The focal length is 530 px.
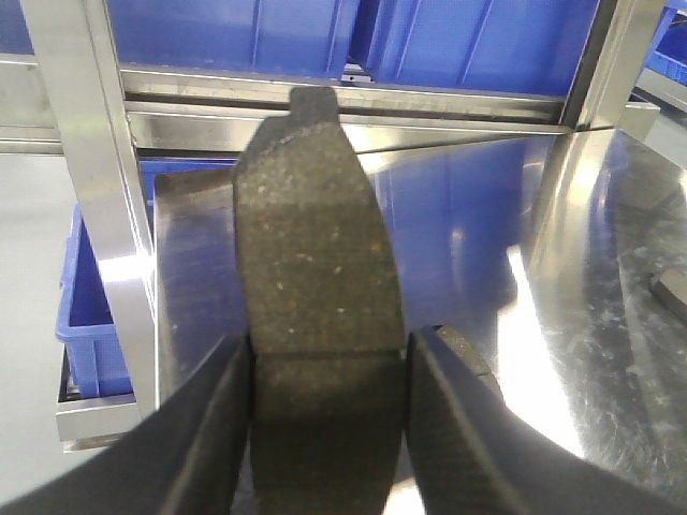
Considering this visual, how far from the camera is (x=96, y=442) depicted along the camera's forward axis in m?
1.08

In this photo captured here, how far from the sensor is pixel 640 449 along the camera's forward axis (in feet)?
1.08

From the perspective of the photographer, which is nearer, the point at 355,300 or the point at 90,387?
the point at 355,300

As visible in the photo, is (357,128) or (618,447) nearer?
(618,447)

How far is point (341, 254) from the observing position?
0.11 meters

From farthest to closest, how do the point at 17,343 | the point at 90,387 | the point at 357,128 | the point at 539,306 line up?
the point at 17,343
the point at 90,387
the point at 357,128
the point at 539,306

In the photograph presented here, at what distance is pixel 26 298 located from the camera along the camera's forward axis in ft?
5.12

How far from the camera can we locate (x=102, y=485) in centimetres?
6.4

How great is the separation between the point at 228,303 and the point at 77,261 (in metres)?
0.67

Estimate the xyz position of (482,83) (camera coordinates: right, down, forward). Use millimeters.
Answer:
(212, -211, 740)

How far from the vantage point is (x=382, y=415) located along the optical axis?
116 millimetres

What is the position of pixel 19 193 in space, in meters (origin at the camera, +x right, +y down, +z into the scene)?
(-1.175, -0.156, 2.024)

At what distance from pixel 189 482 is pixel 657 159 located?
0.73 metres

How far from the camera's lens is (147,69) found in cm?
56.4

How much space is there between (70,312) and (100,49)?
0.59m

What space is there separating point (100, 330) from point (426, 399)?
0.93 meters

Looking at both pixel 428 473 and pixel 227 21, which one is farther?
pixel 227 21

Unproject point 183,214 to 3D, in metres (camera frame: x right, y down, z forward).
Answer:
(-0.142, -0.020, 0.511)

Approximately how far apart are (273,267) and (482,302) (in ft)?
1.16

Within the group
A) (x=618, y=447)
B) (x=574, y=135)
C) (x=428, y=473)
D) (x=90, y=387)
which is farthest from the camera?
(x=90, y=387)

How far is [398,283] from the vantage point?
11.2 centimetres

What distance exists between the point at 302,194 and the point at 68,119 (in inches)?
18.95

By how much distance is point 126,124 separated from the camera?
0.53 metres
